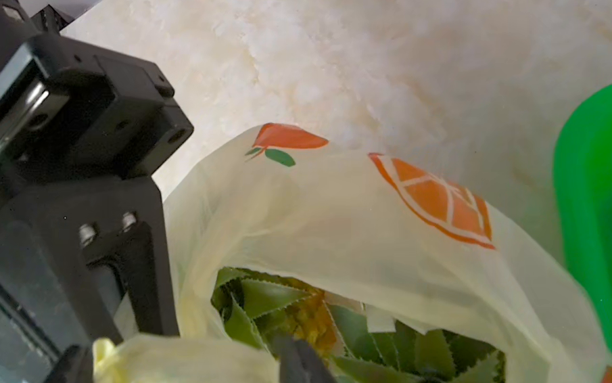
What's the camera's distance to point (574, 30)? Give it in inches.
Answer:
17.7 in
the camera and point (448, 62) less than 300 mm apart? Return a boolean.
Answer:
false
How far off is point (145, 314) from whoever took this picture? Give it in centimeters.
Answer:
14.2 cm
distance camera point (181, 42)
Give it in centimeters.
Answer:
53.5 cm
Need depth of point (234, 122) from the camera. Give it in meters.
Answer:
0.489 m
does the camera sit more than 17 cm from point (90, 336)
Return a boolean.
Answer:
false
